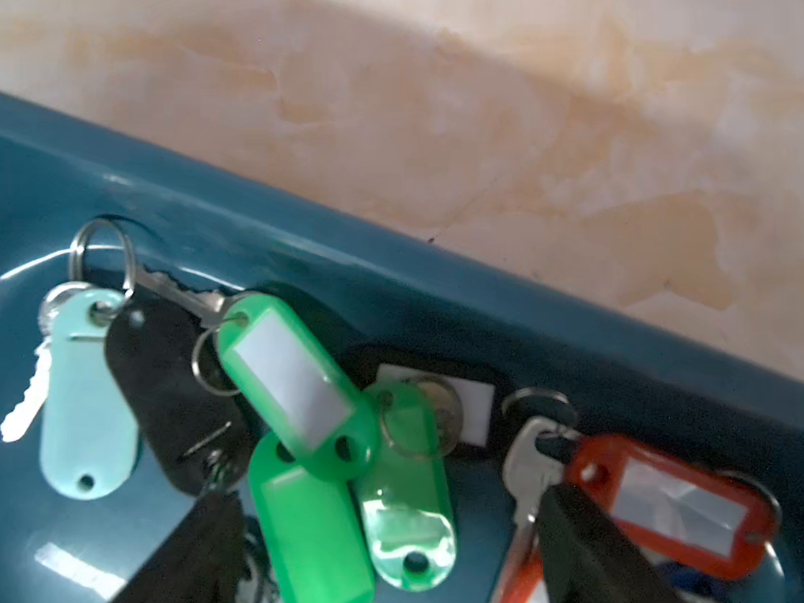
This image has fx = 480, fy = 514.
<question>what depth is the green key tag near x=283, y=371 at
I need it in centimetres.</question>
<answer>11.5</answer>
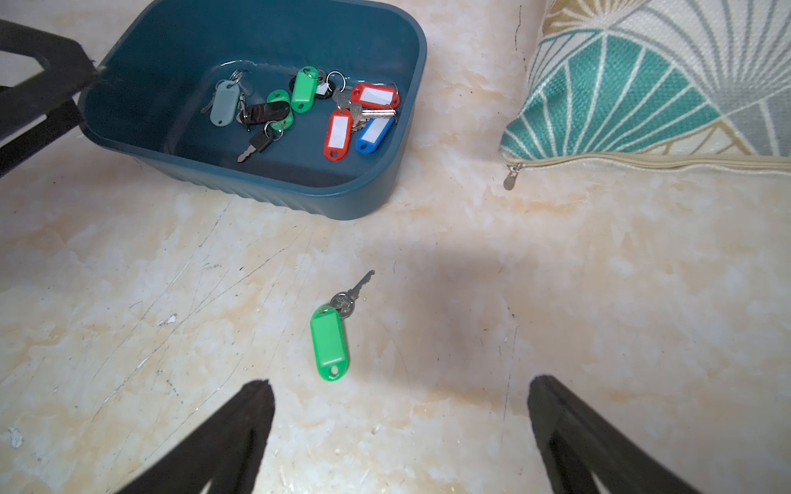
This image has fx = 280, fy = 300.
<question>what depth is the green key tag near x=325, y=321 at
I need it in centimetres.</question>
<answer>20.4</answer>
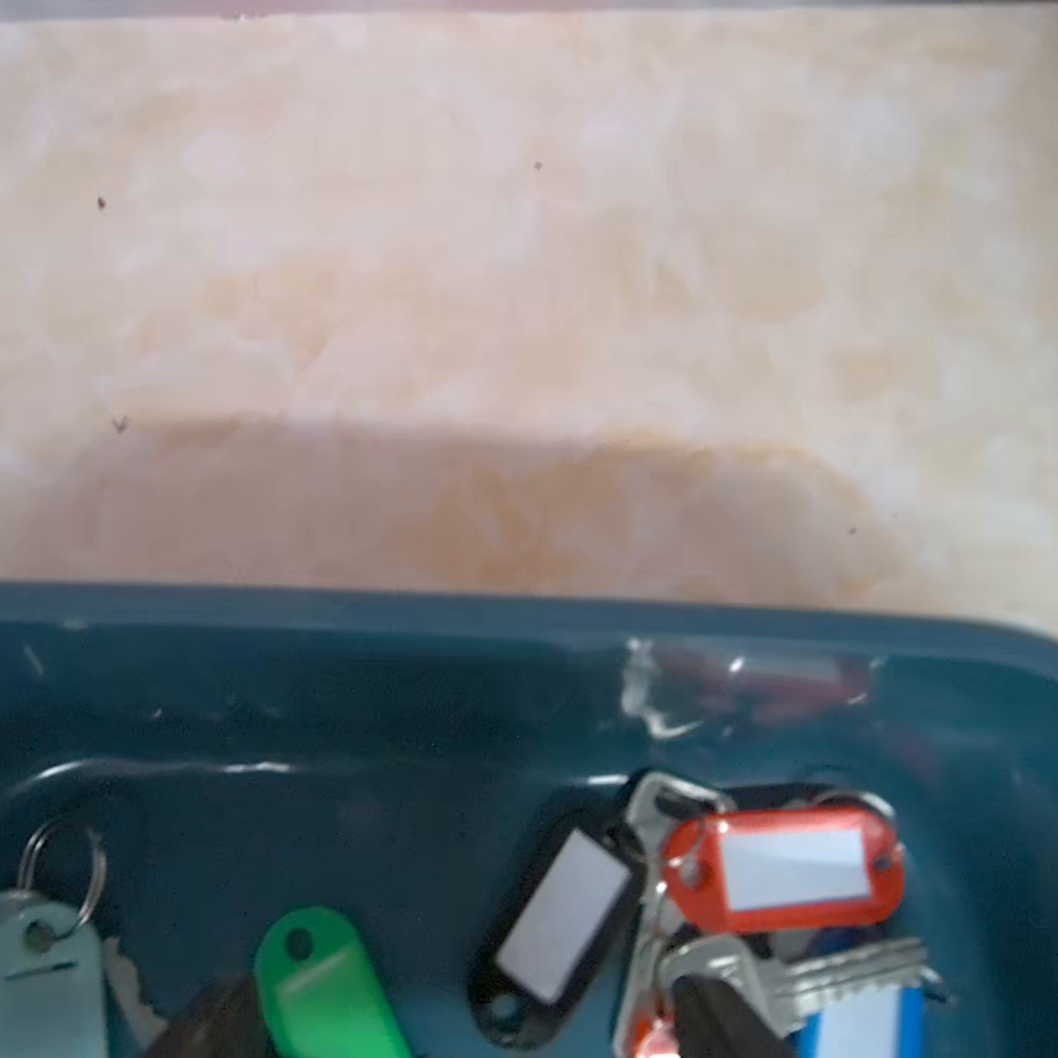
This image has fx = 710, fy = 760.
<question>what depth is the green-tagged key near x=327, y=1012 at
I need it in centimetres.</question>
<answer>13.9</answer>
